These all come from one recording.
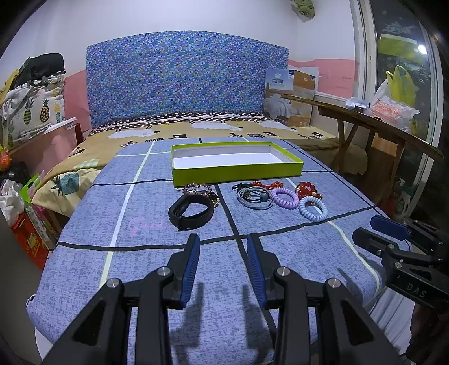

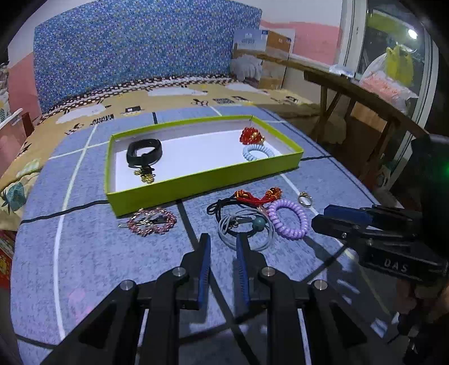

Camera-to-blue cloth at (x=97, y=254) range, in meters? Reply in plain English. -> Approximately 0.12 meters.
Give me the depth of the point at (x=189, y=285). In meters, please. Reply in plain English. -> 0.07 meters, roughly.
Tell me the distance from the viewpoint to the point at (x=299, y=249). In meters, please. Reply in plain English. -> Roughly 0.16 meters from the viewpoint.
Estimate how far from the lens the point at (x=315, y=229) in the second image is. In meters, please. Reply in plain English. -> The depth is 0.15 meters.
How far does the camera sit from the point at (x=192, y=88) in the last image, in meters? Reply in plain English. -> Looks like 0.96 meters.
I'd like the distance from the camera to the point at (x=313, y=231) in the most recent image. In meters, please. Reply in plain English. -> 0.18 meters, roughly.
